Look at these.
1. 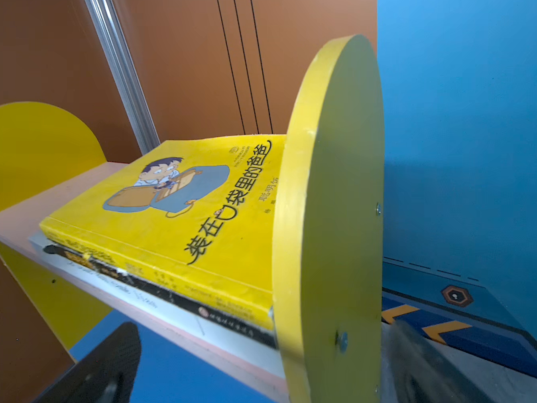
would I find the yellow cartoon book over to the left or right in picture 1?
left
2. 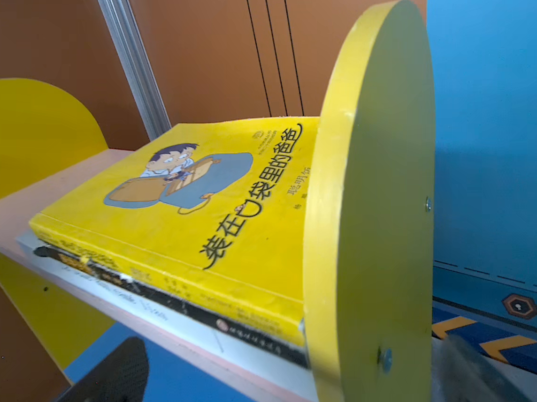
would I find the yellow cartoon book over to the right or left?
left
